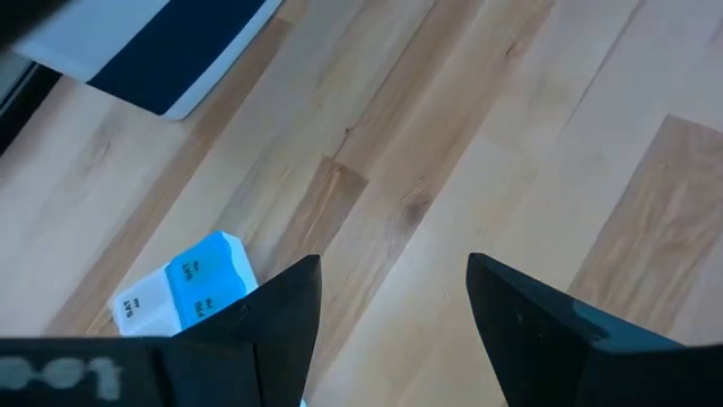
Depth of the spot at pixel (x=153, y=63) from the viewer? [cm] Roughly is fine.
About 27 cm
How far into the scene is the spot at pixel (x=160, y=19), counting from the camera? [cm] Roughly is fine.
About 26 cm
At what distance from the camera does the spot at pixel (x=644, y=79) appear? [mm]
About 215 mm
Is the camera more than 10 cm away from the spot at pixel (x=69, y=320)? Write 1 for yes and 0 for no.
1
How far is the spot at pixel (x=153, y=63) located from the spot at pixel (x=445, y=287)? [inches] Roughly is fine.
About 10 in
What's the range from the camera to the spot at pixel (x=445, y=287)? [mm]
About 214 mm
